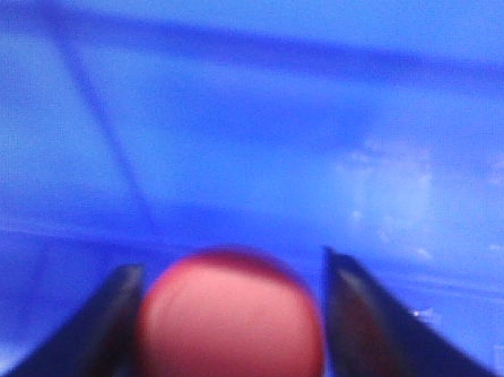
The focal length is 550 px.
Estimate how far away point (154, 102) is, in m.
0.108
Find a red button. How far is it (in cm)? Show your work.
Pixel: (231, 332)
Opposite edges: (137, 340), (322, 340)
Apparent size = 322 - 137 = 185 px
Physical size ~ 3.4 cm
Distance = focal length * physical size / apparent size = 550 * 3.4 / 185 = 10.1 cm
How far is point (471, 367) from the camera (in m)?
0.074
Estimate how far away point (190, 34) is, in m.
0.087
